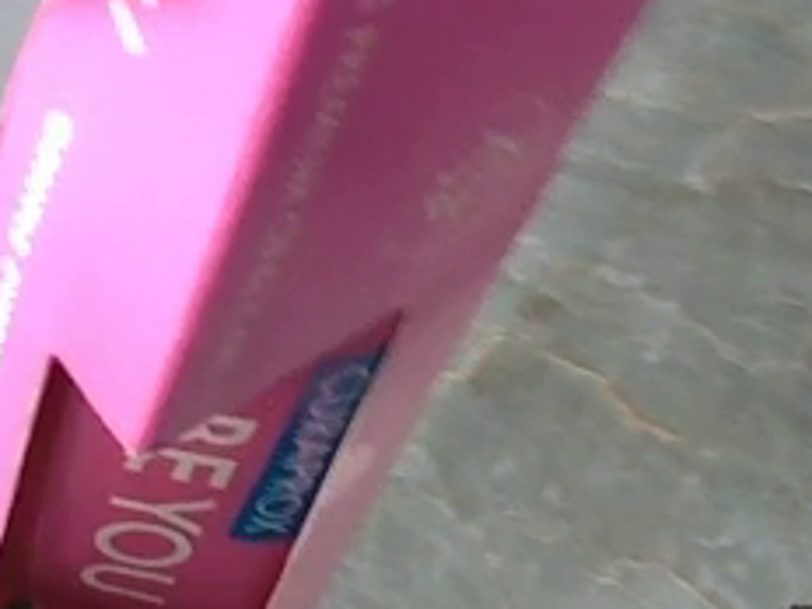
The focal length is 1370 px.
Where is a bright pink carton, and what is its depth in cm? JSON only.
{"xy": [278, 152], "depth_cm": 8.5}
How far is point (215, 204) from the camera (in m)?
0.088
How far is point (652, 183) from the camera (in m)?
0.394
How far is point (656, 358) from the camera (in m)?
0.373
